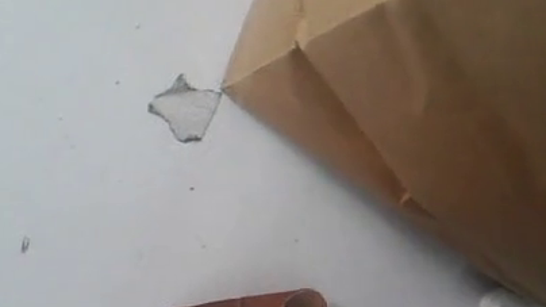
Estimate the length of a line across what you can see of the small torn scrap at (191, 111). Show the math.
True size ≈ 2.0 cm
Opposite edges: (157, 95), (210, 121)
Apparent size = √((210 − 157)² + (121 − 95)²) = 59 px
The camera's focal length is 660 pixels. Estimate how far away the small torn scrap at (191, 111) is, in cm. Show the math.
Depth = focal length × true size ÷ apparent size = 660 × 2.0 ÷ 59 = 22.4 cm
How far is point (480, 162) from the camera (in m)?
0.131
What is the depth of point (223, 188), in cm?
23.5
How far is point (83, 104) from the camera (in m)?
0.219
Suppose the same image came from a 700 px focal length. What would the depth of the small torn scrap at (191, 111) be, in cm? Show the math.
Depth = focal length × true size ÷ apparent size = 700 × 2.0 ÷ 59 = 23.7 cm
